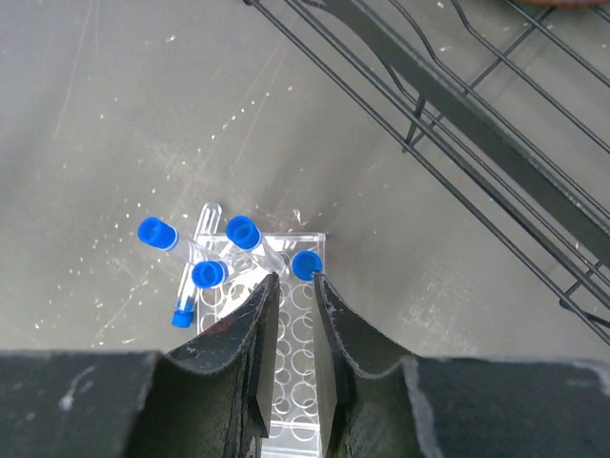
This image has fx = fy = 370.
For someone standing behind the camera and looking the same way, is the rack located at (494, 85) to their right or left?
right
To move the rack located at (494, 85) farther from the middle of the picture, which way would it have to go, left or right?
right
